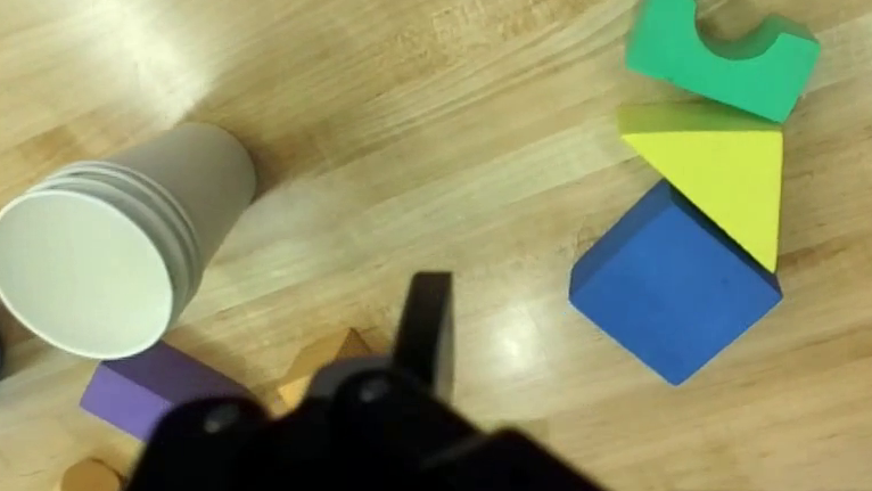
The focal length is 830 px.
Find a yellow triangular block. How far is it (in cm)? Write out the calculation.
Pixel: (714, 147)
Opposite edges: (689, 199), (760, 120)
Span in pixels = √((760 - 689)² + (199 - 120)²) = 106 px
True span ≈ 4.7 cm
Distance from the camera = focal length × true span / span in pixels = 830 × 4.7 / 106 = 36.8 cm
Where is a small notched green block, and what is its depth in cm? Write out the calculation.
Pixel: (749, 73)
Opposite edges: (637, 19), (808, 80)
Span in pixels = √((808 - 637)² + (80 - 19)²) = 182 px
True span ≈ 7.8 cm
Distance from the camera = focal length × true span / span in pixels = 830 × 7.8 / 182 = 35.6 cm
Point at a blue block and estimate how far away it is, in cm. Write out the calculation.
Pixel: (673, 289)
Opposite edges: (607, 232), (733, 341)
Span in pixels = √((733 - 607)² + (341 - 232)²) = 167 px
True span ≈ 8.2 cm
Distance from the camera = focal length × true span / span in pixels = 830 × 8.2 / 167 = 40.8 cm
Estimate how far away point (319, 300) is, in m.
0.475
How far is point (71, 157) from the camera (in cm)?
45.3
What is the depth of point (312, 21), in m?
0.408
